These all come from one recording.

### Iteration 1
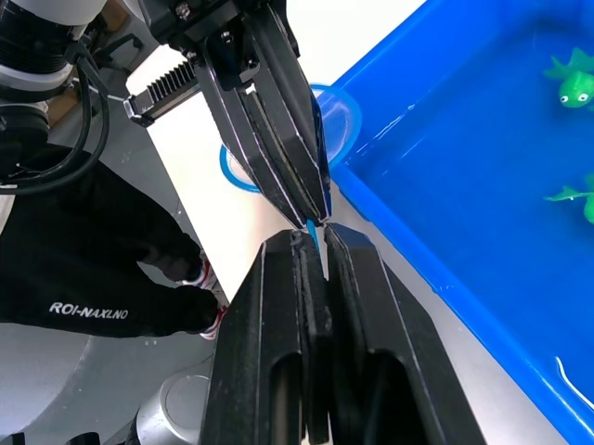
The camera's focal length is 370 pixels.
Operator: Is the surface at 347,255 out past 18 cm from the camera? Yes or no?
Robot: No
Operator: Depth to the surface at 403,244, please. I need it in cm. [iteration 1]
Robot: 18.3

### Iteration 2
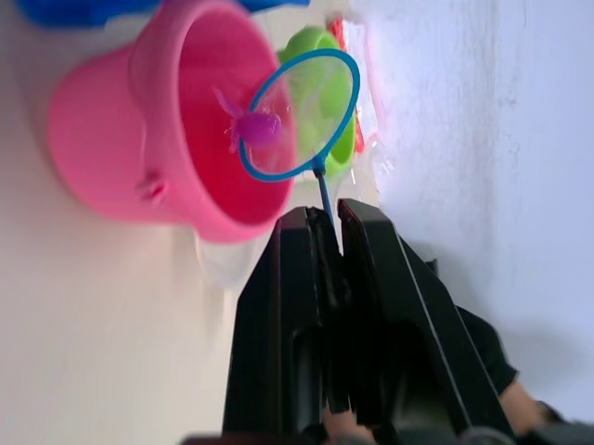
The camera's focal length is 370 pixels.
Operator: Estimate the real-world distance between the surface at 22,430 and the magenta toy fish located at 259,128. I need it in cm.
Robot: 17.3
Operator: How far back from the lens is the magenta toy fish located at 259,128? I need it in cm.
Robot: 16.3
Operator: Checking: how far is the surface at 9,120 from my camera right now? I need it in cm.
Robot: 15.4
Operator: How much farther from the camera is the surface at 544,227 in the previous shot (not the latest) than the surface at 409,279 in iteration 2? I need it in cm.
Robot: 13.4

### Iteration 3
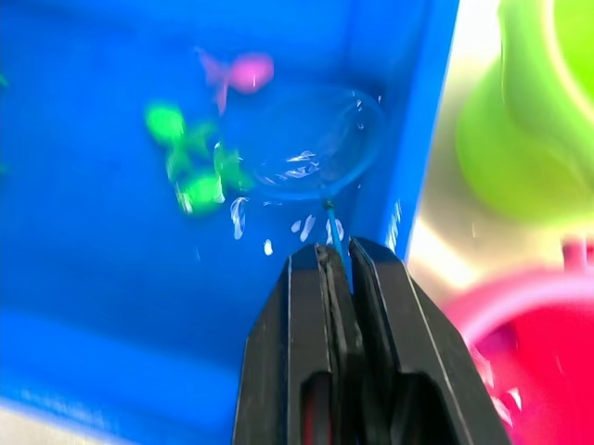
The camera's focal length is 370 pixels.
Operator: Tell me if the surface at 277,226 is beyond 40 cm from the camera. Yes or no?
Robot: No

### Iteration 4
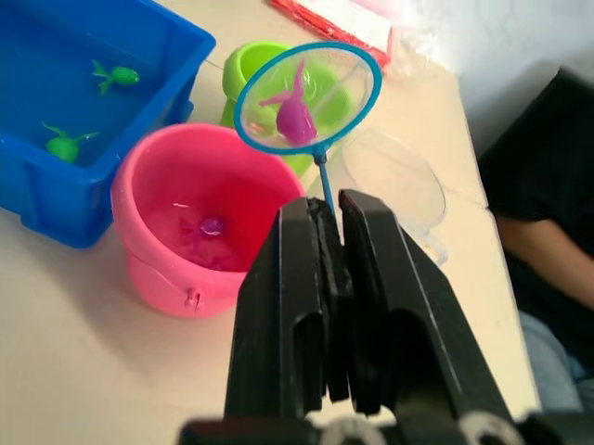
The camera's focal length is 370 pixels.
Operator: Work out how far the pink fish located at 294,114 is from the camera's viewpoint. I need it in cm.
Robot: 17.7
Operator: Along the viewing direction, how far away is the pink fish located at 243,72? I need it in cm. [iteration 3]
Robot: 18.1
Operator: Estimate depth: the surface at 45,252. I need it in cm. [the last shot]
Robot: 23.0
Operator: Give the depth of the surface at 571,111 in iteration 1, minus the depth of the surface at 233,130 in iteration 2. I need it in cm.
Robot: 5.3
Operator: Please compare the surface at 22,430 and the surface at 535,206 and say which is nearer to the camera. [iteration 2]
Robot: surface at 22,430
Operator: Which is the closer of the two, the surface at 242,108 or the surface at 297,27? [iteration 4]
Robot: surface at 242,108
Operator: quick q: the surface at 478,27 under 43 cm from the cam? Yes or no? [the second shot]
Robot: No
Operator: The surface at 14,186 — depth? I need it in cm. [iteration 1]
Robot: 28.5
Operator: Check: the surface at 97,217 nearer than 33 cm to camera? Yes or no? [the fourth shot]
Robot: Yes
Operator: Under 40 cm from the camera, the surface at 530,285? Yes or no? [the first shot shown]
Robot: Yes
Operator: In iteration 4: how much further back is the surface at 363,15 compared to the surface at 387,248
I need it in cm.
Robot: 60.6
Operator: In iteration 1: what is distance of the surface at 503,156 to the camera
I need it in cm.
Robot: 22.4
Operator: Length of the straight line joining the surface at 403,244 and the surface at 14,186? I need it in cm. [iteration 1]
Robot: 29.9
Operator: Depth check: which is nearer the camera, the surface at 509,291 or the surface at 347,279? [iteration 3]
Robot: surface at 347,279
